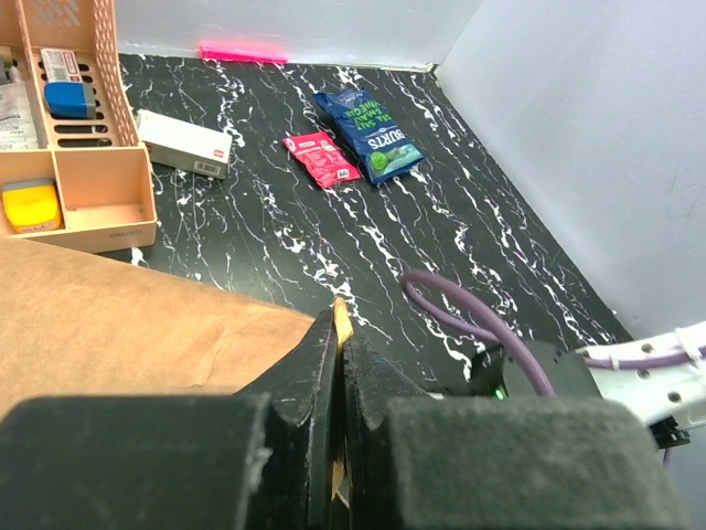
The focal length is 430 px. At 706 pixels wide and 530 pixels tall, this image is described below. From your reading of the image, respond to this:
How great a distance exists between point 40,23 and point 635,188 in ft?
3.018

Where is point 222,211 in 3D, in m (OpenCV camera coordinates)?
(-0.156, -0.072, 0.550)

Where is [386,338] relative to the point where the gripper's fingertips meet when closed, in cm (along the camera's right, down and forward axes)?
(5.4, 6.9, 39.5)

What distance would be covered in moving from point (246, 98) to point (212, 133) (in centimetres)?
15.3

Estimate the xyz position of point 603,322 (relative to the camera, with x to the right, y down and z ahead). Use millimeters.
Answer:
(449, 95, 742)

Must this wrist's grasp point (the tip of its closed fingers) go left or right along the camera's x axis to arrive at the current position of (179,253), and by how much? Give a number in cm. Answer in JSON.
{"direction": "left", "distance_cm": 18.8}

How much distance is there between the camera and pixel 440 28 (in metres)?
0.927

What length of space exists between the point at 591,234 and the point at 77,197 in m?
0.835

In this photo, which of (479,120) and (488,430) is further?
(479,120)

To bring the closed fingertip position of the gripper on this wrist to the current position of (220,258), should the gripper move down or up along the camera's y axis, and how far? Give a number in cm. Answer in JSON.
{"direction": "up", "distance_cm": 3.0}

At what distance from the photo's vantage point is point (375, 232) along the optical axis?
0.639m

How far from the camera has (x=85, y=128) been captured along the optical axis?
53.2 centimetres

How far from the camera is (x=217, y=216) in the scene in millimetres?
543

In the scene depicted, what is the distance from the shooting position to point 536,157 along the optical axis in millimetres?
872

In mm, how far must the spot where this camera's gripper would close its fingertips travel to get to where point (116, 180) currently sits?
410

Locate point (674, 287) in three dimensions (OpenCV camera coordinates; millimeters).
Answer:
(559, 33, 724)

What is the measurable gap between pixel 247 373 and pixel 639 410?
0.265m

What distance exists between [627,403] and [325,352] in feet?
0.941

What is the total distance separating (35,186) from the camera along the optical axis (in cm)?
41.0

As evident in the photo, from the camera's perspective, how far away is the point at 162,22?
2.127 feet

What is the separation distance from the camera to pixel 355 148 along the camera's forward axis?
2.271 feet

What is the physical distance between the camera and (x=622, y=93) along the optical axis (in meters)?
0.722

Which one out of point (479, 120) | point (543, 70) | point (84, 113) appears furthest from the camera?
point (479, 120)

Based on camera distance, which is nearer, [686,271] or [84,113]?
[84,113]

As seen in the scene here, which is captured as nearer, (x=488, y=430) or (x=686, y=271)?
(x=488, y=430)

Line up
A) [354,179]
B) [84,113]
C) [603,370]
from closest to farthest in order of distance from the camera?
[603,370] < [84,113] < [354,179]

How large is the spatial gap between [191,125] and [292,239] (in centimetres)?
19.8
